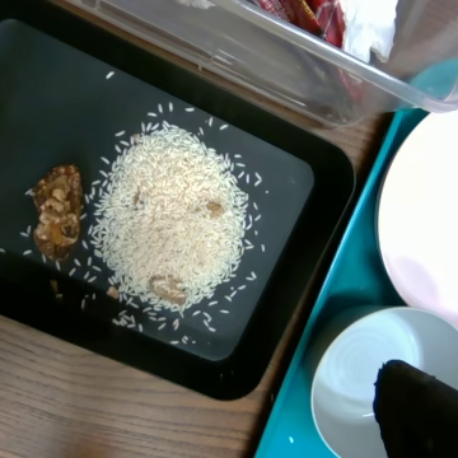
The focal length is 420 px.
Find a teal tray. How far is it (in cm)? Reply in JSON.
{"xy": [355, 285], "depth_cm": 31.7}
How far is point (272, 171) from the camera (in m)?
0.30
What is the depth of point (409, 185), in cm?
30.5
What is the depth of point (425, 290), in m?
0.32
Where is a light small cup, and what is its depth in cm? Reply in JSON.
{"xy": [373, 336], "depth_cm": 31.6}
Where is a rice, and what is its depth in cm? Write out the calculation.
Location: (172, 177)
Edges: (134, 295), (209, 151)
Size in pixels = √((209 - 134)² + (295 - 151)²) = 162 px
Physical size ≈ 11.7 cm
Distance = focal length × physical size / size in pixels = 420 × 11.7 / 162 = 30.3 cm
